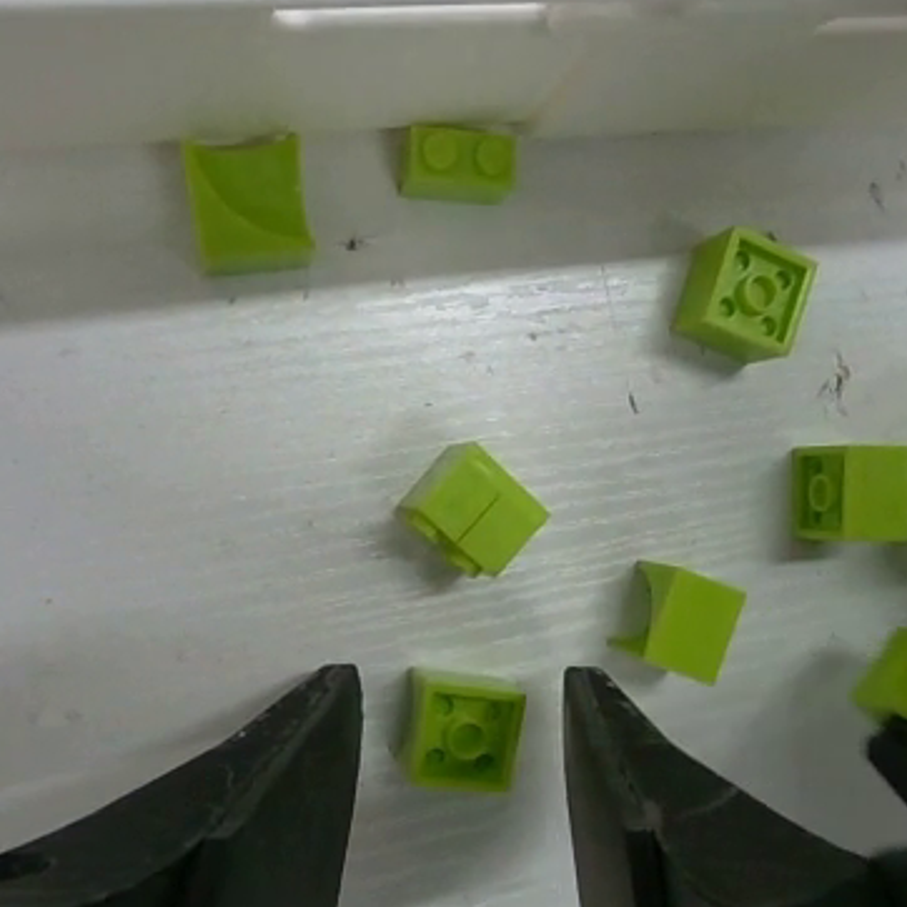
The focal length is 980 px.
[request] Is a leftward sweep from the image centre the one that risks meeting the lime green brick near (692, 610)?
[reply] no
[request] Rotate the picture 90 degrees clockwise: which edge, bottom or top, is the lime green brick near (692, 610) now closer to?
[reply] bottom
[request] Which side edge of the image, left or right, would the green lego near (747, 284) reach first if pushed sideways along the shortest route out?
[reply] right
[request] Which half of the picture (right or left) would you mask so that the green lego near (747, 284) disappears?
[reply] right
